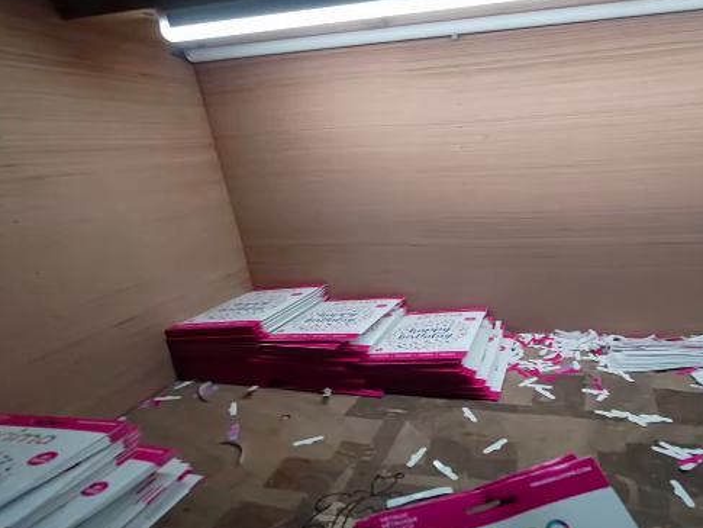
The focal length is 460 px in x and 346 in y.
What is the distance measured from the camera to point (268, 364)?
640 millimetres

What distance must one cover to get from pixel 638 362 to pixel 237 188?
68.8 centimetres

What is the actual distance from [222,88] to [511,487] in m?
0.730

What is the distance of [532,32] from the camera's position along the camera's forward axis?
514mm

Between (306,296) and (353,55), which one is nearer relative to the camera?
(353,55)

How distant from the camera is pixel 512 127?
22.62 inches

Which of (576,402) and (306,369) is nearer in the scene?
(576,402)

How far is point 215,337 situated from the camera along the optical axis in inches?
26.21

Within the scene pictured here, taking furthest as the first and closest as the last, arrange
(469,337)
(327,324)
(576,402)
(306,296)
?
(306,296)
(327,324)
(469,337)
(576,402)

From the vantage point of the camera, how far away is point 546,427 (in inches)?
18.42

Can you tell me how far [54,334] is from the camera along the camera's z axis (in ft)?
1.798

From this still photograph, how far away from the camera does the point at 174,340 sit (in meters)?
0.692

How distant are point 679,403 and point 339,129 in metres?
0.637

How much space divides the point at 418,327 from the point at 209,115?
520mm

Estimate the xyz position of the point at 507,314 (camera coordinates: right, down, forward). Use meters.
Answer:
(0.249, 0.110, 0.699)

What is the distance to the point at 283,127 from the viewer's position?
68.9 cm

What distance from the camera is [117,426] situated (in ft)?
1.489

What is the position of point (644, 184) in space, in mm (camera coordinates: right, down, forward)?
(397, -144, 554)

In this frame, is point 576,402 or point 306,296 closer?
point 576,402

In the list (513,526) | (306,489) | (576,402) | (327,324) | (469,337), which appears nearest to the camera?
(513,526)

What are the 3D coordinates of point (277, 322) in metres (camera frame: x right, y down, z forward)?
(-0.095, 0.107, 0.661)

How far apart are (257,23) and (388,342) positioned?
513 mm

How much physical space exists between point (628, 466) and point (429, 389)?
0.239 metres
